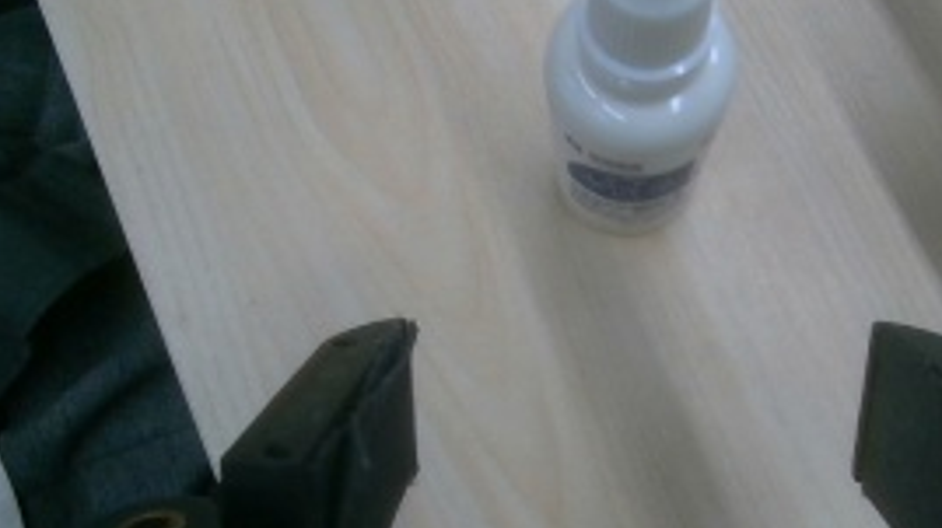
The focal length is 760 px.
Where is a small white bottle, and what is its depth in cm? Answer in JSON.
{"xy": [642, 50], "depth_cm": 10.4}
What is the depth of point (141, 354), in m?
0.238
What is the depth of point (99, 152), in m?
0.171
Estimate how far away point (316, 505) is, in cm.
6.7
